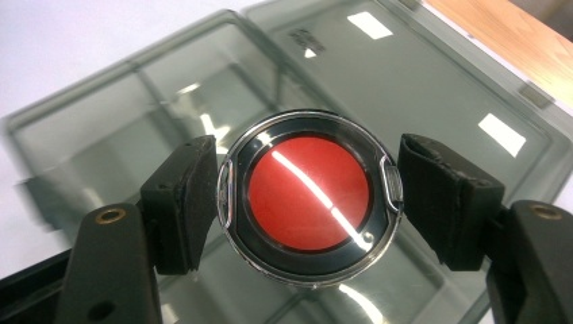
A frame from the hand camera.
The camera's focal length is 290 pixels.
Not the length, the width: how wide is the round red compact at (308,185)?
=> 2.1 in
